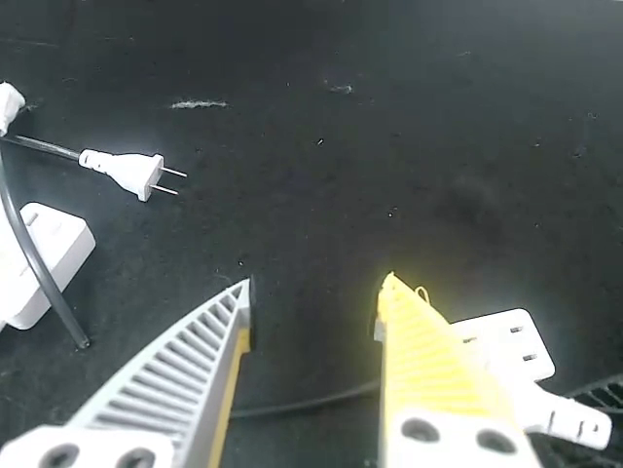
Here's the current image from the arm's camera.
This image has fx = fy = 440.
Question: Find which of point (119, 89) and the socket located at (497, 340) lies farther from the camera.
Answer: Probably point (119, 89).

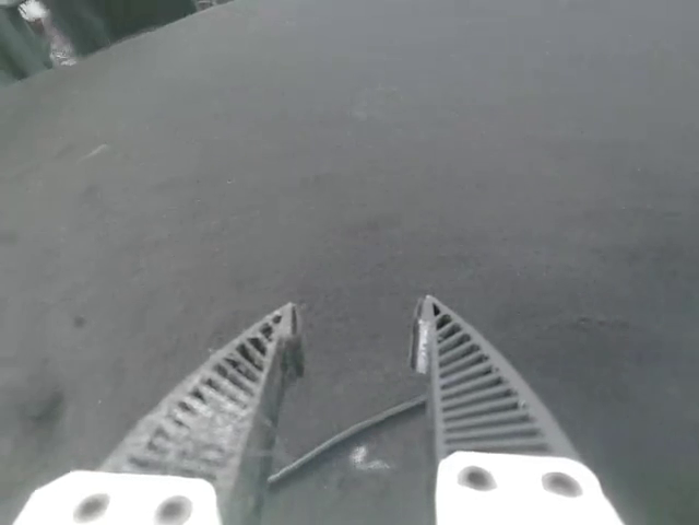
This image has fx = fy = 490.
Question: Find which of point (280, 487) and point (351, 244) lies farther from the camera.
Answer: Probably point (351, 244).

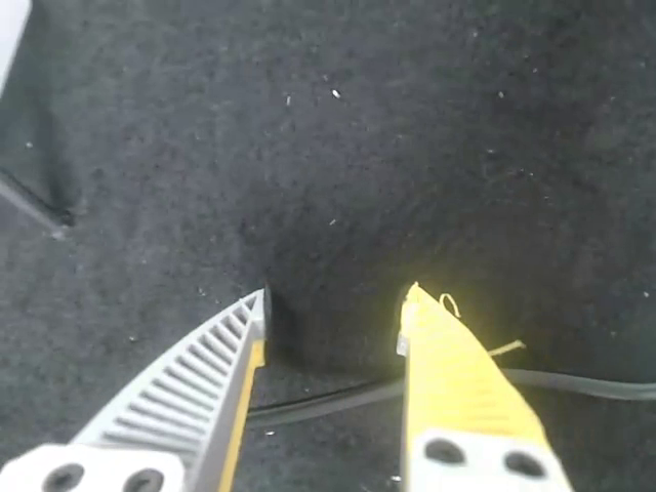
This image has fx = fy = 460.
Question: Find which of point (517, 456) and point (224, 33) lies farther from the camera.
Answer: Probably point (224, 33).

